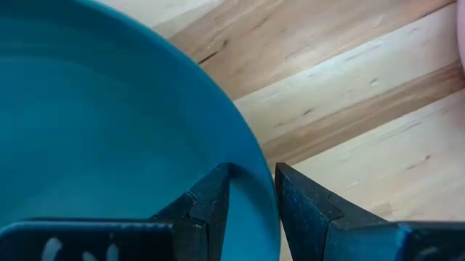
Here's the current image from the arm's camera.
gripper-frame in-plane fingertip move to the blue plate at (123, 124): 61 mm to the left; 22 mm up
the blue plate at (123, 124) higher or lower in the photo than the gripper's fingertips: higher
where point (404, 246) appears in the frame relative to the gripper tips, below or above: below
